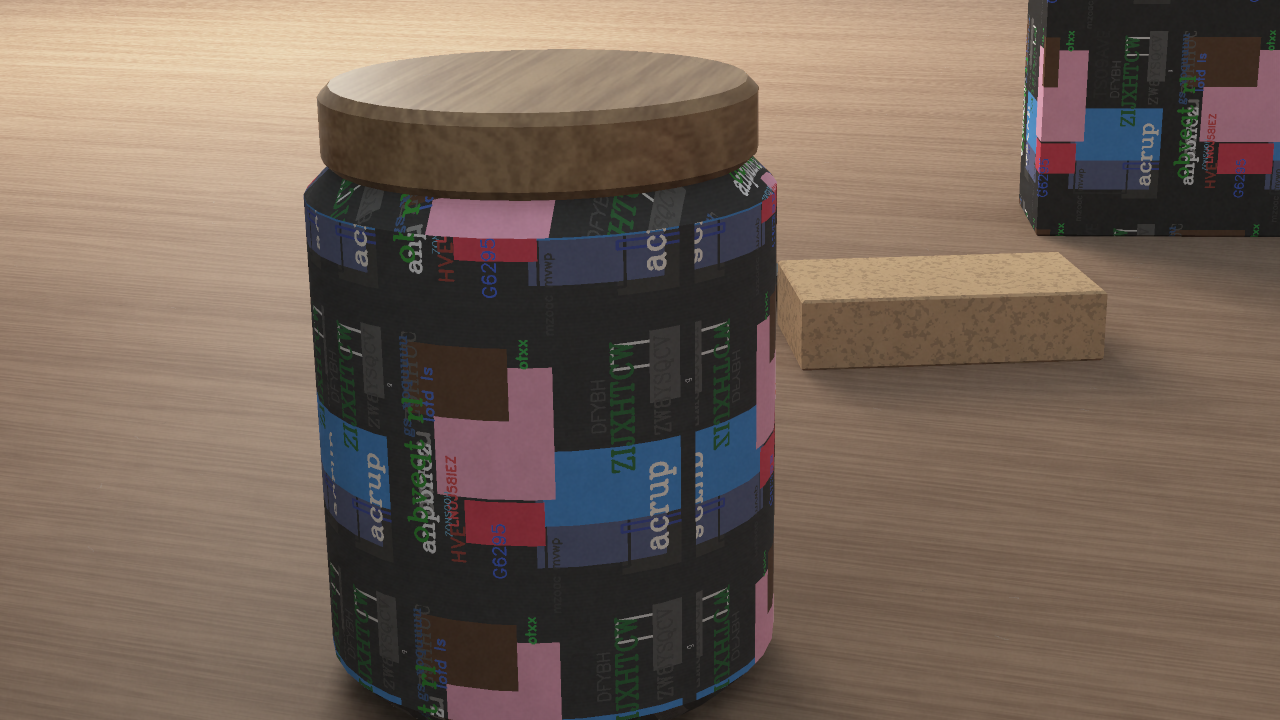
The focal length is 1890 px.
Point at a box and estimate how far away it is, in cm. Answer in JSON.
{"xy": [939, 311], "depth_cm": 55.8}
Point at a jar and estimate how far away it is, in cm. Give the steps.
Pixel: (545, 381)
Endpoints: (316, 384), (774, 384)
Apparent size = 774 - 316 = 458 px
Real size ≈ 8.5 cm
Depth = focal length × real size / apparent size = 1890 × 8.5 / 458 = 35.1 cm
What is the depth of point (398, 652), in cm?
34.5
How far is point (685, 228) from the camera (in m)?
0.32
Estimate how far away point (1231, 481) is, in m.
0.47
